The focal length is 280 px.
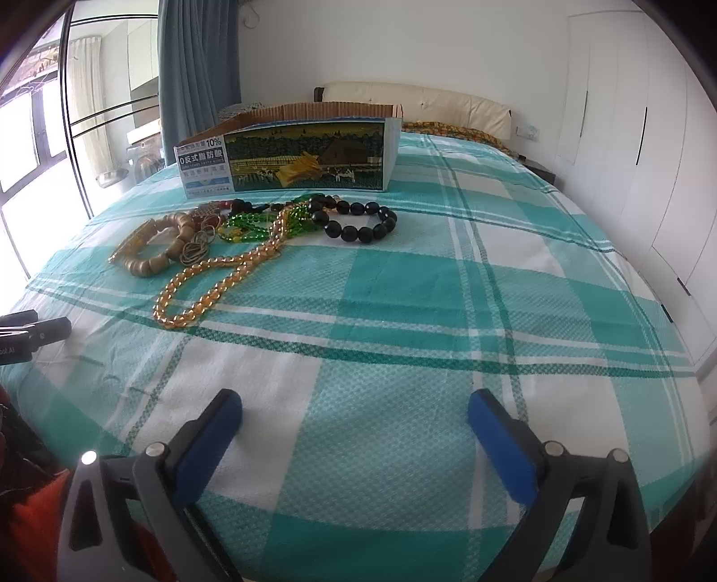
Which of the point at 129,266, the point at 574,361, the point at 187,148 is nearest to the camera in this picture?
the point at 574,361

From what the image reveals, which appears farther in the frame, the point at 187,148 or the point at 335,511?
the point at 187,148

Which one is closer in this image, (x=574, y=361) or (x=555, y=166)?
(x=574, y=361)

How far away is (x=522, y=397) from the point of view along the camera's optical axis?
0.11 metres

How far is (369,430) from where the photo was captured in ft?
0.35

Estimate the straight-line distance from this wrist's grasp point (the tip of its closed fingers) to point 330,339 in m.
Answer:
0.03

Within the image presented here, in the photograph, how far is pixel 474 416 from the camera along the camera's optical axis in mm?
98

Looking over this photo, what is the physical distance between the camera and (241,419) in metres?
0.10

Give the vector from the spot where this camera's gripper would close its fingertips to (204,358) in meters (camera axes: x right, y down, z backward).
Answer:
(-0.080, -0.011, 0.000)

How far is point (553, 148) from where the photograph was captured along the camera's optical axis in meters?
1.87

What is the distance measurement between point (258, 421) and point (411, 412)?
0.07 metres

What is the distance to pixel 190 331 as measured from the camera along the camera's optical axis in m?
0.14

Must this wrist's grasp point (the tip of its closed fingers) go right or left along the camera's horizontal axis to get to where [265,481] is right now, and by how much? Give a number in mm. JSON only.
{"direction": "left", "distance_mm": 35}

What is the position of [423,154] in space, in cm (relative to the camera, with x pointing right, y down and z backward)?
(13.0, -29.0, -44.2)

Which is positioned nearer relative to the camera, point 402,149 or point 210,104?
point 402,149

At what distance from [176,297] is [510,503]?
8.82 inches

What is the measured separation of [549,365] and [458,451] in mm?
76

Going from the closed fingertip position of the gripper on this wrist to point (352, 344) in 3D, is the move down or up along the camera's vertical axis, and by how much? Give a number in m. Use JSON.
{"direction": "up", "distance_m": 0.019}

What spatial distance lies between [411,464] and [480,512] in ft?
0.12

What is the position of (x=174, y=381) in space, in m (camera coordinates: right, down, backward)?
(-0.092, 0.037, -0.118)

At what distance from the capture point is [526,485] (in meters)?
0.05

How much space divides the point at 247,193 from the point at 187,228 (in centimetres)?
12.3

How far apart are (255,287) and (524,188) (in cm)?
41.3

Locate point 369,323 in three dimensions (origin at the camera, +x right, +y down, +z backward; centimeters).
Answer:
(0.9, 0.7, -14.8)

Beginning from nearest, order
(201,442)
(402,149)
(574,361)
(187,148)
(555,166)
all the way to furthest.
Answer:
(201,442), (574,361), (187,148), (402,149), (555,166)

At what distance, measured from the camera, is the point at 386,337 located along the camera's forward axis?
141mm

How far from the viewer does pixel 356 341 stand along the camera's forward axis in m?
0.14
